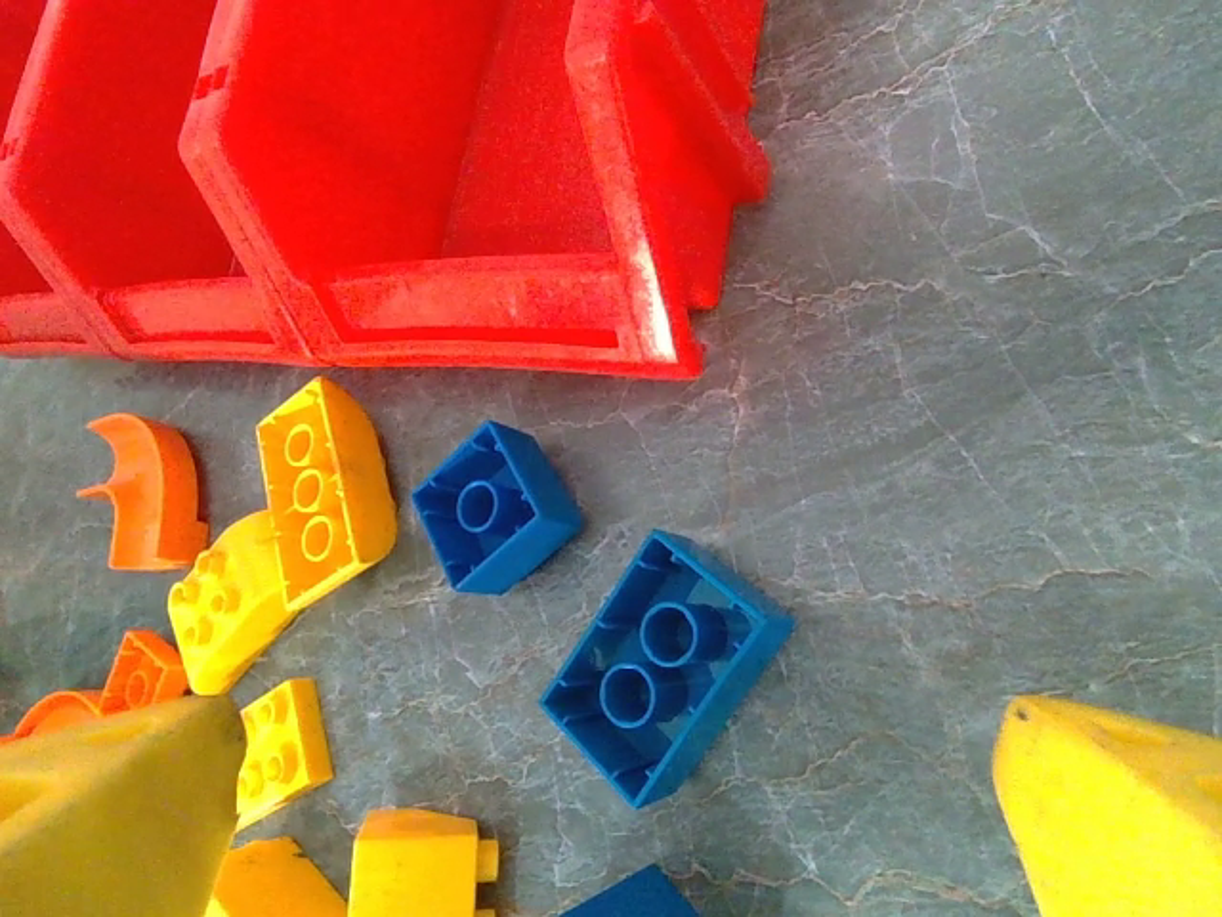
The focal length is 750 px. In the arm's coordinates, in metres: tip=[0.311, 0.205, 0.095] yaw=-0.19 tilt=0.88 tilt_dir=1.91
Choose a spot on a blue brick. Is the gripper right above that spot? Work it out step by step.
Blue brick: pixel (684, 635)
Where the gripper would land: (816, 702)
Error right in the picture ≈ -0.025 m
Error up in the picture ≈ 0.015 m
Picture right, in the arm's axes = (cos(yaw), sin(yaw)) = (cos(-0.19), sin(-0.19)) = (0.982, -0.189)
Picture up, in the arm's axes = (-sin(yaw), cos(yaw)) = (0.189, 0.982)
Move = error right × picture right + error up × picture up = -0.025 × (0.982, -0.189) + 0.015 × (0.189, 0.982) = (-0.022, 0.019) m
Goal = tip + move = (0.311, 0.205) + (-0.022, 0.019) = (0.289, 0.224) m
Distance to move = √((-0.022)² + 0.019²) = 0.029 m
Lined up (within 0.02 m)? 0.029 ≥ 0.02, so no
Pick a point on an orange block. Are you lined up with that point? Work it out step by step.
Orange block: pixel (159, 533)
Where the gripper would land: (816, 702)
Error right in the picture ≈ -0.226 m
Error up in the picture ≈ 0.053 m
Picture right, in the arm's axes = (cos(yaw), sin(yaw)) = (cos(-0.19), sin(-0.19)) = (0.982, -0.189)
Picture up, in the arm's axes = (-sin(yaw), cos(yaw)) = (0.189, 0.982)
Move = error right × picture right + error up × picture up = -0.226 × (0.982, -0.189) + 0.053 × (0.189, 0.982) = (-0.212, 0.095) m
Goal = tip + move = (0.311, 0.205) + (-0.212, 0.095) = (0.099, 0.300) m
Distance to move = √((-0.212)² + 0.095²) = 0.232 m
Lined up (within 0.02 m)? 0.232 ≥ 0.02, so no
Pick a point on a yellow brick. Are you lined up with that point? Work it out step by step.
Yellow brick: pixel (287, 765)
Where the gripper would land: (816, 702)
Error right in the picture ≈ -0.156 m
Error up in the picture ≈ -0.021 m
Picture right, in the arm's axes = (cos(yaw), sin(yaw)) = (cos(-0.19), sin(-0.19)) = (0.982, -0.189)
Picture up, in the arm's axes = (-sin(yaw), cos(yaw)) = (0.189, 0.982)
Move = error right × picture right + error up × picture up = -0.156 × (0.982, -0.189) + (-0.021) × (0.189, 0.982) = (-0.157, 0.009) m
Goal = tip + move = (0.311, 0.205) + (-0.157, 0.009) = (0.154, 0.214) m
Distance to move = √((-0.157)² + 0.009²) = 0.157 m
Lined up (within 0.02 m)? 0.157 ≥ 0.02, so no
